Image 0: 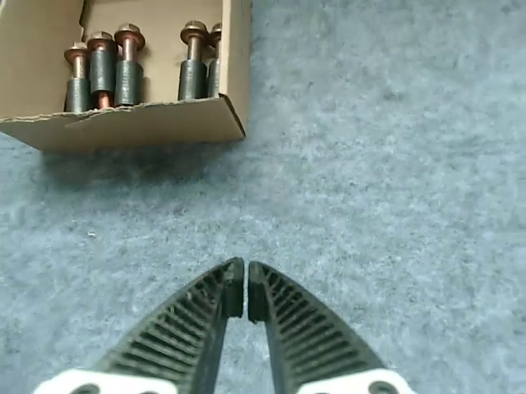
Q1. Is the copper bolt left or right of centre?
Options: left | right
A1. left

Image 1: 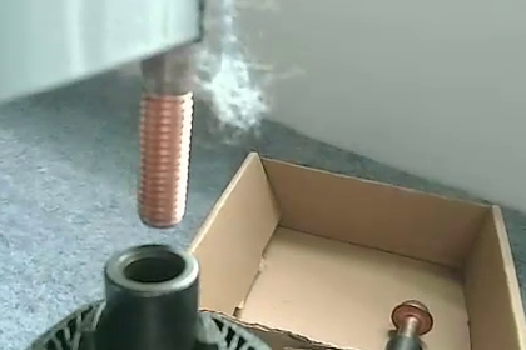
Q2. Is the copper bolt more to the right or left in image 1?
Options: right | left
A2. left

